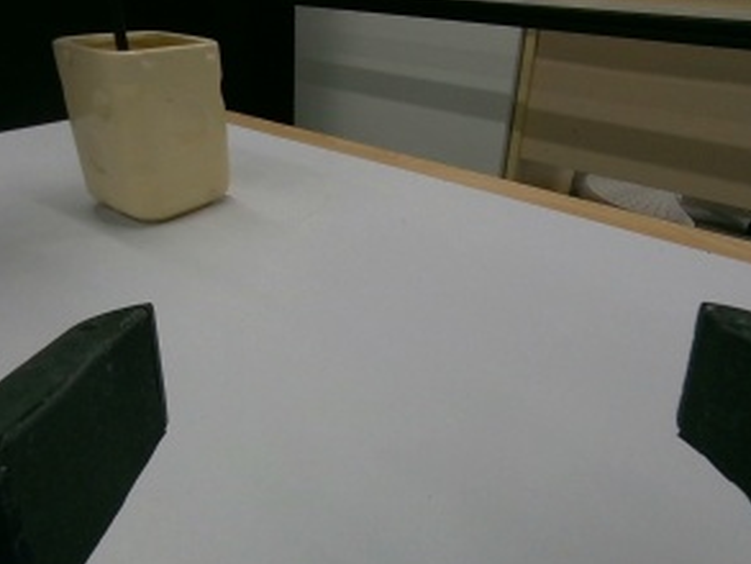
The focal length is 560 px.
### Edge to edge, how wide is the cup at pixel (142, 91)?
Roughly 9.7 centimetres.

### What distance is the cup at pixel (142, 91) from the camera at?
33.0 centimetres or so.

